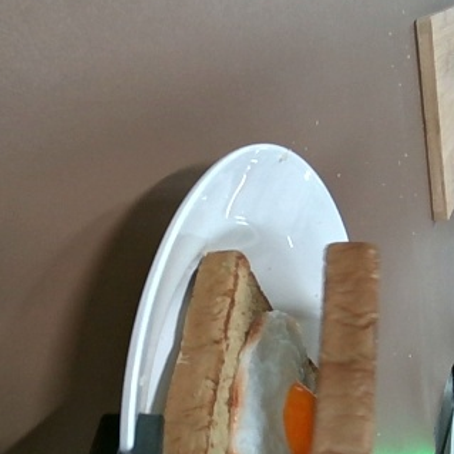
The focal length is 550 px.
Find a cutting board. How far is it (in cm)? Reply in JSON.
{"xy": [441, 60], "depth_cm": 65.7}
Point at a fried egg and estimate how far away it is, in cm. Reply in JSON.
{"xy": [271, 416], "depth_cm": 19.6}
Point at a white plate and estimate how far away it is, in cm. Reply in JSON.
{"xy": [262, 204], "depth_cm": 23.3}
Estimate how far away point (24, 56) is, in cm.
16.1
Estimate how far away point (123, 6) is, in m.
0.198
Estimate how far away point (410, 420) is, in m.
0.559
